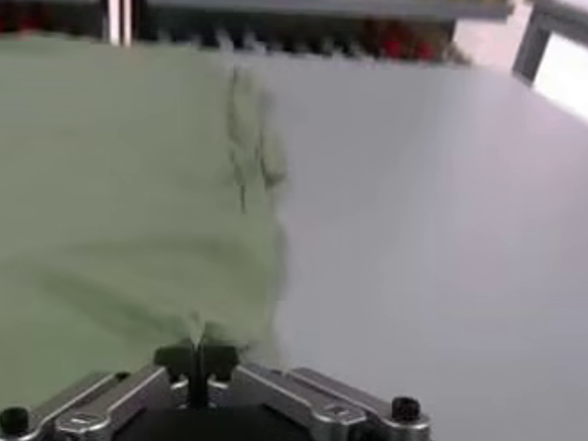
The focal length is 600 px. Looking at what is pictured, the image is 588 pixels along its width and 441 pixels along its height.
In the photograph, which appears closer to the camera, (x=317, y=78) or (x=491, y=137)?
(x=491, y=137)

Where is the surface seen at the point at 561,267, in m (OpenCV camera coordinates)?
(0.157, 0.029, 0.378)

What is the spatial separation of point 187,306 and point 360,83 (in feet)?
1.371

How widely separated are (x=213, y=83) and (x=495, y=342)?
1.242 ft

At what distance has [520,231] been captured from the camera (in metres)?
0.411

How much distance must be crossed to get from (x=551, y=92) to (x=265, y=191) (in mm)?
2261

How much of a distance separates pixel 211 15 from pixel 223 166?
1323 mm

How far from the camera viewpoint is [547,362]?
296 mm

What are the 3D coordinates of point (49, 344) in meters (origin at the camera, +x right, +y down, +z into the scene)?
(-0.108, 0.055, 0.249)

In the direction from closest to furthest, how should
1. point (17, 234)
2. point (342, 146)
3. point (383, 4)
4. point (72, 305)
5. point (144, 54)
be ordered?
point (72, 305)
point (17, 234)
point (342, 146)
point (144, 54)
point (383, 4)

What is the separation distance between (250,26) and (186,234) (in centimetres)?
143.4

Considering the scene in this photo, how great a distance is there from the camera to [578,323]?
0.329 metres

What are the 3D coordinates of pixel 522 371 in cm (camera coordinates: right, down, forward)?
(10.5, 7.1, 28.8)

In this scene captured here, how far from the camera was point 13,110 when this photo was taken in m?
0.469

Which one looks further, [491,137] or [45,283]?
[491,137]

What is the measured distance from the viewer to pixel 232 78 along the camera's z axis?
1.922 ft

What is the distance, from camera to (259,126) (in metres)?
0.492

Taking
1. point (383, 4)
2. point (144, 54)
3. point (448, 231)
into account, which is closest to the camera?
point (448, 231)

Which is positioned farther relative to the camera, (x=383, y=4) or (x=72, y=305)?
(x=383, y=4)

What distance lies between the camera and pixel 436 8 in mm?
1495

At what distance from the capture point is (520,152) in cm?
53.8

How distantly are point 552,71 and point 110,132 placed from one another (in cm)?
221.7

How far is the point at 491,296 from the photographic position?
0.340 m
